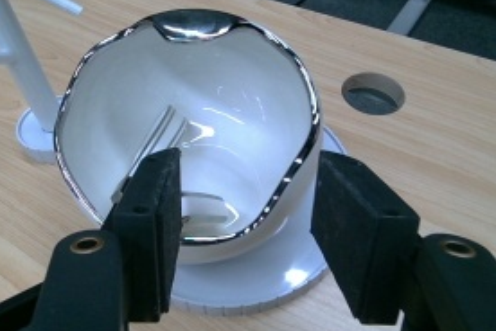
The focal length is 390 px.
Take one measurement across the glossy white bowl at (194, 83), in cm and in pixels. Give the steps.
Actual size: about 13.1 cm
Edges: (74, 72), (307, 186)
Apparent size = sqrt((307 - 74)^2 + (186 - 72)^2) = 259 px
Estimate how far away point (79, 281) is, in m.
0.061
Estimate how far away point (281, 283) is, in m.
0.217
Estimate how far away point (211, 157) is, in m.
0.253
